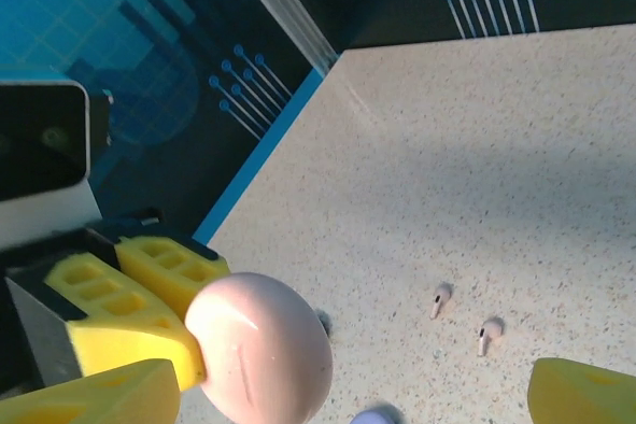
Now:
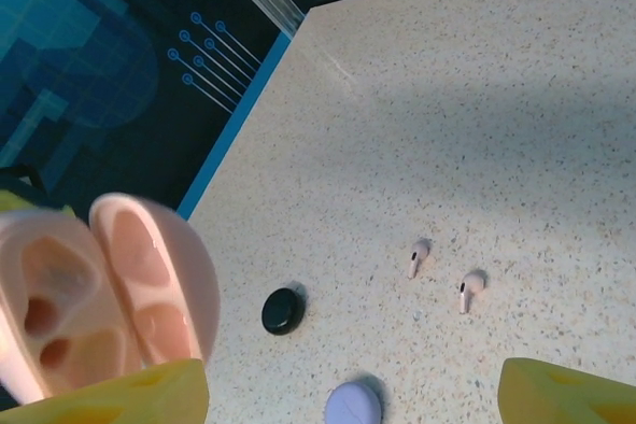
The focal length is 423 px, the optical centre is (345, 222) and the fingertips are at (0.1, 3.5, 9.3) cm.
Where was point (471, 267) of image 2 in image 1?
[490, 314]
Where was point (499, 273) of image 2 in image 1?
[516, 323]
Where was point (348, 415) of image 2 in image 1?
out of view
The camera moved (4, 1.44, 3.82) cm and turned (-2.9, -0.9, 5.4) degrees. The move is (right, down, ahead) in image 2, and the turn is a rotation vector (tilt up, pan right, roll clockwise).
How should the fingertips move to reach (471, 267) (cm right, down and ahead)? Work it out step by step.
Same point in image 1: (490, 314)
Lens distortion: small
Without the rotation = (490, 314) rotated by (2.9, 0.9, -5.4) degrees = (503, 278)
Disparity in x = 503 - 471 = 32 px
Pixels from centre = 503 - 345 = 158 px
Depth = (focal length * move right - pixels from centre * move ahead) / disparity = (423 * 4 - 158 * 3.82) / 32 = (1692 - 603.56) / 32 = 1088.44 / 32 = 34.0 cm
Right of the camera = (x - centre x) * depth / focal length = (471 - 345) * 34.0 / 423 = 10.1 cm
Down from the camera = (y - centre y) * depth / focal length = (267 - 222) * 34.0 / 423 = 3.6 cm
From the fingertips = (right, down, depth) - fingertips = (10.1, 3.6, 34.0) - (0.1, 3.5, 9.3) = (10.0, 0.1, 24.7) cm
Between the fingers? no
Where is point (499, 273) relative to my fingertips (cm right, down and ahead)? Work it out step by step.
Same point in image 1: (516, 323)
Lens distortion: small
Without the rotation = (516, 323) rotated by (2.9, 0.9, -5.4) degrees = (530, 285)
Disparity in x = 530 - 499 = 31 px
Pixels from centre = 530 - 345 = 185 px
Depth = (focal length * move right - pixels from centre * move ahead) / disparity = (423 * 4 - 185 * 3.82) / 31 = (1692 - 706.7) / 31 = 985.3 / 31 = 31.8 cm
Right of the camera = (x - centre x) * depth / focal length = (499 - 345) * 31.8 / 423 = 11.6 cm
Down from the camera = (y - centre y) * depth / focal length = (273 - 222) * 31.8 / 423 = 3.8 cm
From the fingertips = (right, down, depth) - fingertips = (11.6, 3.8, 31.8) - (0.1, 3.5, 9.3) = (11.5, 0.3, 22.5) cm
Between the fingers? no
